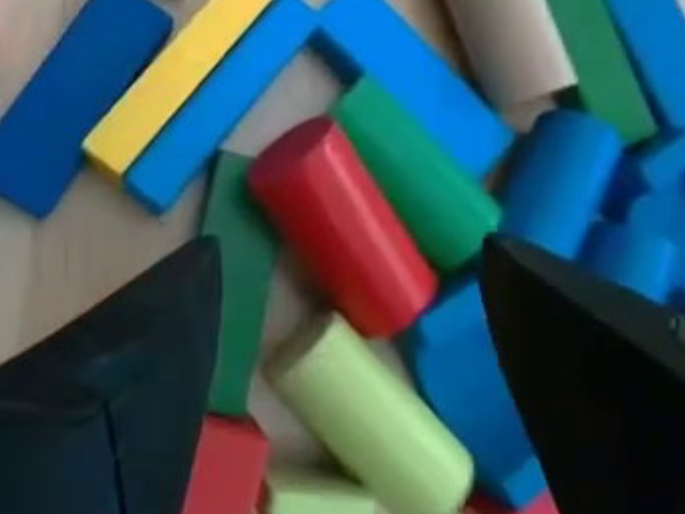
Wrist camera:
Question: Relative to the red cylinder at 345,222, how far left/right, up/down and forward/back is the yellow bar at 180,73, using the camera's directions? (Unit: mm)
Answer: 46mm left / 42mm up / 11mm forward

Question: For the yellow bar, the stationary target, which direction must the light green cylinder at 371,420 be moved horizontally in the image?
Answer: left

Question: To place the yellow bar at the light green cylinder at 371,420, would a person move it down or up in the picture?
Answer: down

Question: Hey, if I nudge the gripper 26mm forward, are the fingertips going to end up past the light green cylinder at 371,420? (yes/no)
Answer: no

